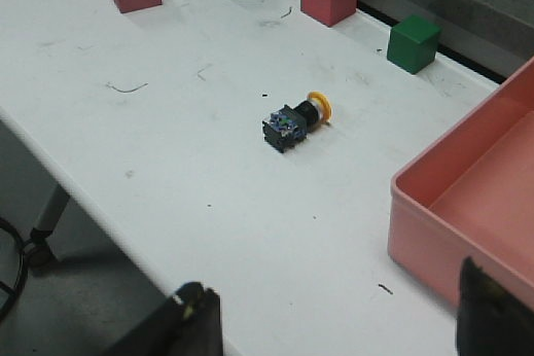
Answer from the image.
[request] I need the width of the green cube at pixel x=415, y=36.
[reply] 0.06m
